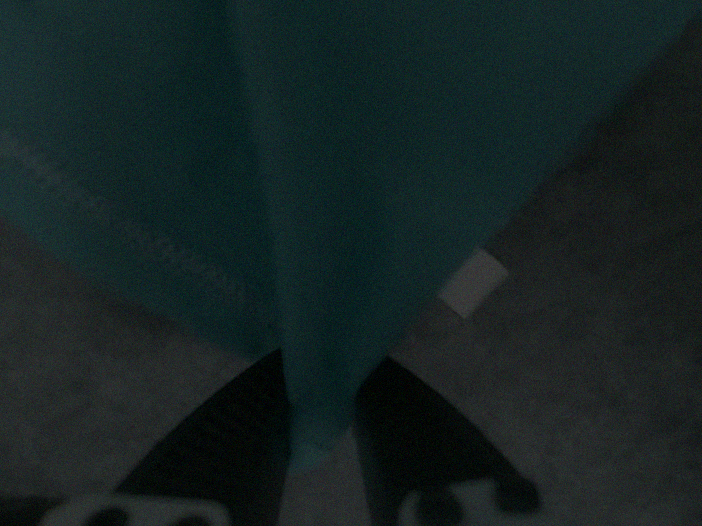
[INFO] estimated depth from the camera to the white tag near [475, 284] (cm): 12
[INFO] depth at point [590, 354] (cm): 13
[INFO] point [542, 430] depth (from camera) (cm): 13
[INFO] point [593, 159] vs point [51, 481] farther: point [51, 481]
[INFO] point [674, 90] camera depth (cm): 10
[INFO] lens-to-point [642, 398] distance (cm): 13
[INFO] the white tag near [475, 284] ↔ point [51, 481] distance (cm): 13
